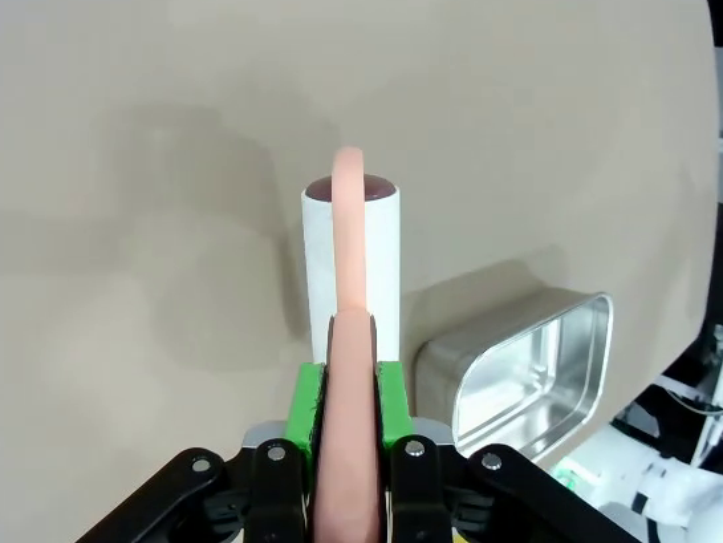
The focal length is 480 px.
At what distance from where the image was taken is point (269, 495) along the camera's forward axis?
92 mm

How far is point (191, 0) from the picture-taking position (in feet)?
0.670

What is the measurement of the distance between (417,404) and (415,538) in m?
0.253

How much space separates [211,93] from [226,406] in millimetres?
171

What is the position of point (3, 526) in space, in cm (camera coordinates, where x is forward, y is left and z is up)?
(19.5, 20.6, -15.0)

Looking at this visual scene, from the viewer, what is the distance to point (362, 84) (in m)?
0.266

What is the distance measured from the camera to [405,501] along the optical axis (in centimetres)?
9.1

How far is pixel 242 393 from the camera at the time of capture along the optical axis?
26.5 cm

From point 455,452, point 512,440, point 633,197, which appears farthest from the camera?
point 633,197

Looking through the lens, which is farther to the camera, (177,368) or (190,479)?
(177,368)

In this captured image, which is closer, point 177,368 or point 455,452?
point 455,452

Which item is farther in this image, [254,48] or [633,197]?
[633,197]

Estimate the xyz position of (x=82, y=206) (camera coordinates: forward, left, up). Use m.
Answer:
(0.199, 0.131, 0.030)

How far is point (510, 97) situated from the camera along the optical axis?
1.089ft

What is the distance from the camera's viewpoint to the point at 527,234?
370 mm

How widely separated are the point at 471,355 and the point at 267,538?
22.6 centimetres

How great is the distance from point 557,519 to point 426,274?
0.792ft

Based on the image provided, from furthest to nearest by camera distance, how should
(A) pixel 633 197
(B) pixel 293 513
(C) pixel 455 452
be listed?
(A) pixel 633 197
(C) pixel 455 452
(B) pixel 293 513

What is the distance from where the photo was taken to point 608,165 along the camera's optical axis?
1.386ft

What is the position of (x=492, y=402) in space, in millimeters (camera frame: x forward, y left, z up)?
(392, -113, -112)

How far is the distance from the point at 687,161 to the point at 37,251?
71.1 centimetres

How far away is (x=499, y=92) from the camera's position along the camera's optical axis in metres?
0.325

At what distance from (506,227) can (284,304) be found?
0.183m
